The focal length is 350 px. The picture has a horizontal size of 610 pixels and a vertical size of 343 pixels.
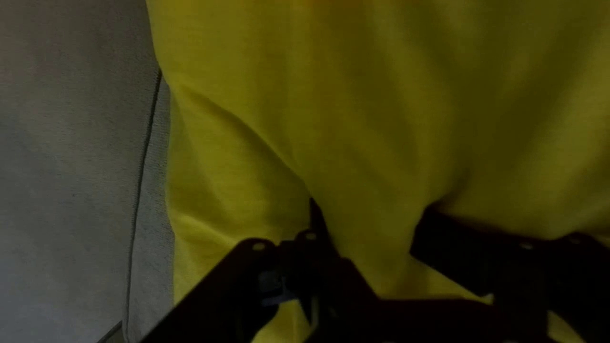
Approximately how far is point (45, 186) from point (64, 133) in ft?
0.787

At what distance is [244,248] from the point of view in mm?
117

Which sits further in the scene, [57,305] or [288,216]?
[57,305]

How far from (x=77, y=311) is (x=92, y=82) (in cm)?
90.8

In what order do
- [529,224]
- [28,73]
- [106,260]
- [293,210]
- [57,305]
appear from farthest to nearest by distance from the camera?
1. [57,305]
2. [106,260]
3. [28,73]
4. [293,210]
5. [529,224]

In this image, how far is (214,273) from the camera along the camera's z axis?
105 millimetres

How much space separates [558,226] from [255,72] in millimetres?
125

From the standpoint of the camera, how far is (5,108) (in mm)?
1130

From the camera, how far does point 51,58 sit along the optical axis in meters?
0.990

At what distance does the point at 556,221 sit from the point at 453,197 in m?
0.032

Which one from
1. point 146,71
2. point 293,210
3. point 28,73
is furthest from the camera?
point 28,73

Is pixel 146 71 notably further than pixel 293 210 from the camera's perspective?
Yes

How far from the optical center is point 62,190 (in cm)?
114.2

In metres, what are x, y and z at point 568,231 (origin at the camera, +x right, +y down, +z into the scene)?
(0.085, 0.019, 0.114)

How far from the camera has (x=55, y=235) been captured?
48.65 inches

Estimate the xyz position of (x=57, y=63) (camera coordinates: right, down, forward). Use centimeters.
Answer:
(-70.7, -31.3, 98.6)

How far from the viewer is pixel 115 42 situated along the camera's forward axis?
89.2 centimetres

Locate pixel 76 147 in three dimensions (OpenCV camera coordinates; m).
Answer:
(-0.701, -0.079, 1.058)

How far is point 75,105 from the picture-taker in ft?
3.298

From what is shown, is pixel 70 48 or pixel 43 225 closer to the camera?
pixel 70 48

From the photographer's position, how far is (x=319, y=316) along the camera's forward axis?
0.094m

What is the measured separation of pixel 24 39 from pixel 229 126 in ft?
3.983

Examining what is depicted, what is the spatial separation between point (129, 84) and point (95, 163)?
0.971 feet
